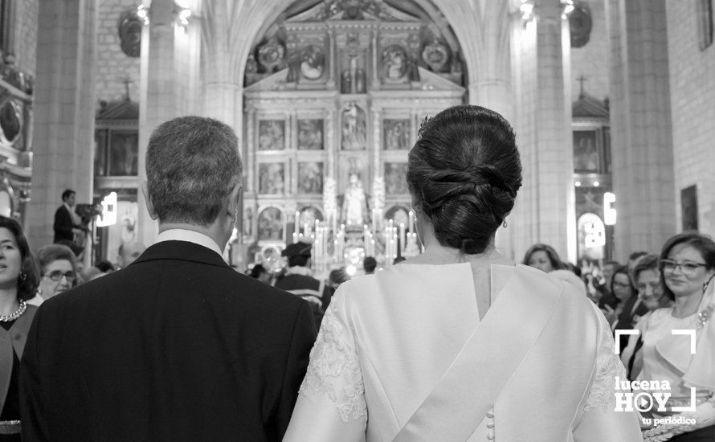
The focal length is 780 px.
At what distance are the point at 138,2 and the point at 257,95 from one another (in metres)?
5.51

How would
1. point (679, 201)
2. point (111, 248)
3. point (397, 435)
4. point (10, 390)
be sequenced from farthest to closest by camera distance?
point (111, 248)
point (679, 201)
point (10, 390)
point (397, 435)

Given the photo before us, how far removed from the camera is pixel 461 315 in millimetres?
1726

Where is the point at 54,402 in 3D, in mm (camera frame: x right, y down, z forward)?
(-768, 459, 1981)

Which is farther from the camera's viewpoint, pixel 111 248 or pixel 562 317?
pixel 111 248

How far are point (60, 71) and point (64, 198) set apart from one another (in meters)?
3.00

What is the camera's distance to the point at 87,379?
1965 millimetres

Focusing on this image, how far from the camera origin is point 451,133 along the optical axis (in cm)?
180

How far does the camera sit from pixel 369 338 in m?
1.73

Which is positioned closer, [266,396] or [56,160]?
[266,396]

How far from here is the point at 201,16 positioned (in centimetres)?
2152

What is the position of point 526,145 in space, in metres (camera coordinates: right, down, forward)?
(3.55, -1.58, 16.44)

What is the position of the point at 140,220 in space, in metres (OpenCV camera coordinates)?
(-4.81, -0.01, 17.39)

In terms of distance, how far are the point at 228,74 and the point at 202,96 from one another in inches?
50.5

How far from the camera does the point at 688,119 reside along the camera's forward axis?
11.9 m

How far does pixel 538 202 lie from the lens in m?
15.8

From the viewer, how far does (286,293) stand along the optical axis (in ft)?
6.66

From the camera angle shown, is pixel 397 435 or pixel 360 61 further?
pixel 360 61

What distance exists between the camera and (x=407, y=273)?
178cm

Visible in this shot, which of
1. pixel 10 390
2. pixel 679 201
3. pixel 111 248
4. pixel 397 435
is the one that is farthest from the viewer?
pixel 111 248

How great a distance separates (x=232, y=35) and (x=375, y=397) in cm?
2849

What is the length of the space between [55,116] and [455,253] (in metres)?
12.5

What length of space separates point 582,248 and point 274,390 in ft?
81.3
